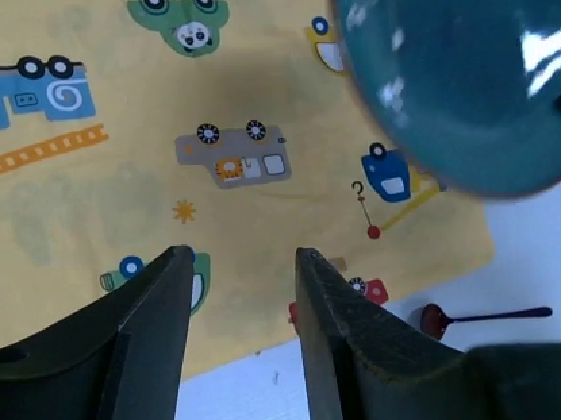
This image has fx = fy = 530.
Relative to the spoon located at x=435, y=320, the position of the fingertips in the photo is higher.
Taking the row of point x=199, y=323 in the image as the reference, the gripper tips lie above it.
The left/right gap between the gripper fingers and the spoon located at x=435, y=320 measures 17.6 centimeters right.
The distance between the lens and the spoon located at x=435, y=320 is 51.1 centimeters.
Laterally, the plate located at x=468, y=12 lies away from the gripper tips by 13.8 centimeters right.
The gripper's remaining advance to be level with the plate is 21.9 centimeters.
